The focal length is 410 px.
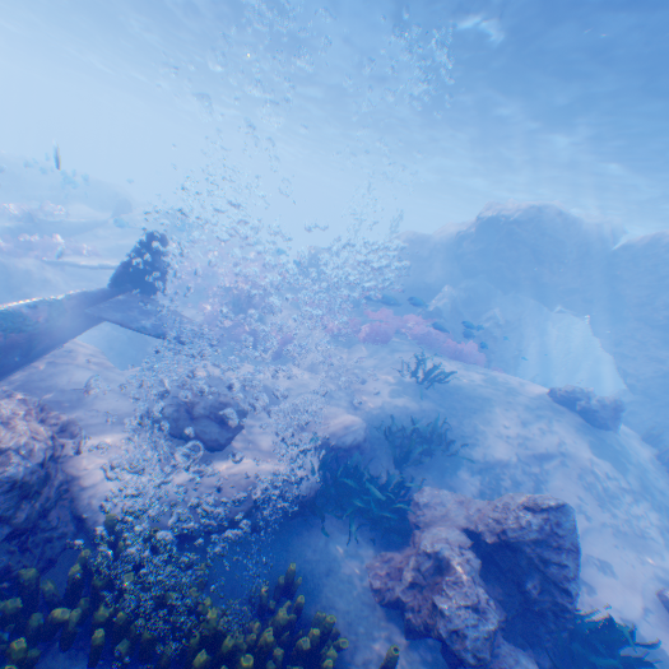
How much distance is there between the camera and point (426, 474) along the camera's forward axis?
938 centimetres

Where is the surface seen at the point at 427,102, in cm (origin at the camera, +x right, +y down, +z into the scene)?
(478, -1216, 2234)

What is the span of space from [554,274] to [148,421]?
1766 centimetres

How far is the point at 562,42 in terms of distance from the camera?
13964mm

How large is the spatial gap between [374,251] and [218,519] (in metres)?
16.6

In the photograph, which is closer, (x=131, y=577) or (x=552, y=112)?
(x=131, y=577)

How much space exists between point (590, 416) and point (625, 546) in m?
4.01

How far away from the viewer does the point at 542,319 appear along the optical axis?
25702 millimetres

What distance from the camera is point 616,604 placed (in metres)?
7.73

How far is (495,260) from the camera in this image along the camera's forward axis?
1933cm

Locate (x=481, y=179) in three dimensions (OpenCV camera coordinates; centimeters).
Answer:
(1176, -1258, 3464)

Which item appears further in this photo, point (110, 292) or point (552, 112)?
point (552, 112)

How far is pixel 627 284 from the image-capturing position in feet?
59.6

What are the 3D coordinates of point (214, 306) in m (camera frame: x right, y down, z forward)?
(-5.40, -1.21, 17.87)

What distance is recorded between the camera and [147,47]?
93.6ft

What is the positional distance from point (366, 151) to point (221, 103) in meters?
14.4

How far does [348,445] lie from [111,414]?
4918 mm

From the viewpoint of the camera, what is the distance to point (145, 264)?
936cm

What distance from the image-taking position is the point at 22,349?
663 centimetres

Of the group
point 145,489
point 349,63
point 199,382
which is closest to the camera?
point 145,489

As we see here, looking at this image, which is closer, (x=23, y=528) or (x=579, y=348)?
(x=23, y=528)

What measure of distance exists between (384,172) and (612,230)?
2818 centimetres

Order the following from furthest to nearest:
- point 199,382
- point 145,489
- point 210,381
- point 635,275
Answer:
point 635,275, point 210,381, point 199,382, point 145,489
